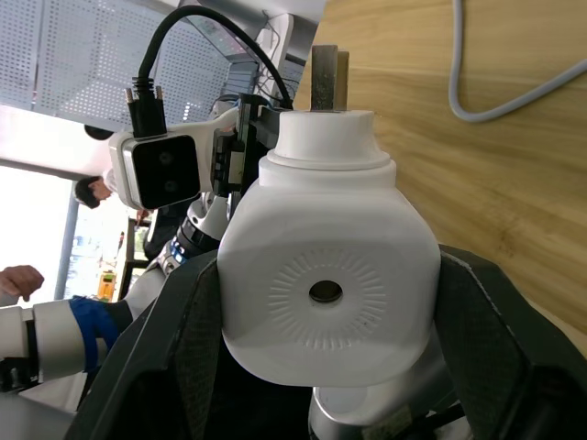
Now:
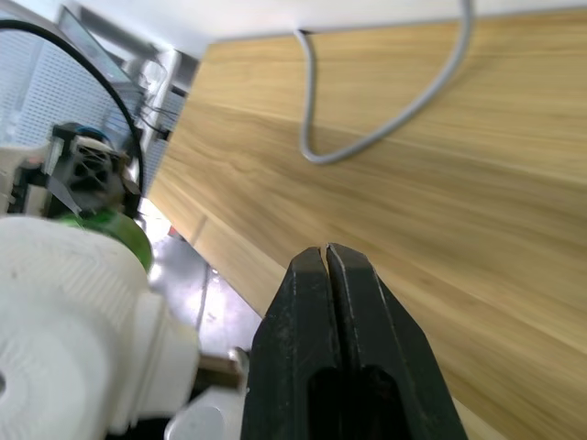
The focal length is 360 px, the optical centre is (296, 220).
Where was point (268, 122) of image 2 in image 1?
[403, 79]
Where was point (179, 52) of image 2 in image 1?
[291, 15]
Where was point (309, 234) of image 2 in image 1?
[459, 199]
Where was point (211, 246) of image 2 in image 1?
hidden
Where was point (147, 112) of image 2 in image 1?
[262, 81]
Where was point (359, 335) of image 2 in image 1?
on the gripper
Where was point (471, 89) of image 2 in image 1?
out of view
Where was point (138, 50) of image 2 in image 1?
[250, 19]
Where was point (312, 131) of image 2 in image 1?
[463, 85]
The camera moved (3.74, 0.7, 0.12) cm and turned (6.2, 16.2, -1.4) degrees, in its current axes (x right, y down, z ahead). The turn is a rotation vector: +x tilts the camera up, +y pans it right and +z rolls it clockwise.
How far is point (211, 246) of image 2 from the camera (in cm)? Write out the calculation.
Same point in image 1: hidden, so can't triangulate
Depth ~ 43.4 cm
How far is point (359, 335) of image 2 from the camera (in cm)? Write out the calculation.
Same point in image 1: it moves with the camera, so can't triangulate
Depth ~ 6.1 cm
